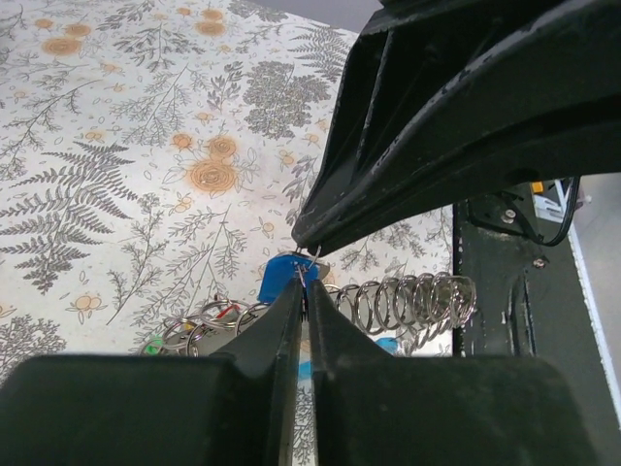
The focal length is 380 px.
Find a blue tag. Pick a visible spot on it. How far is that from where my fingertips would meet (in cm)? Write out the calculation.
Where the fingertips would meet: pixel (303, 285), depth ≈ 14.9 cm
Blue tag: pixel (281, 269), depth ≈ 15.0 cm
Ahead = object depth - fingertip depth = 15.0 - 14.9 = 0.1 cm
Right of the fingertips ≈ -0.9 cm
Down from the fingertips ≈ -0.6 cm
Distance = √(ahead² + right² + down²) = √(0.1² + (-0.9)² + (-0.6)²) = 1.1 cm
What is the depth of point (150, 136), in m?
0.367
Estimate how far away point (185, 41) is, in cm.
47.9
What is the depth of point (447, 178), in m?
0.105
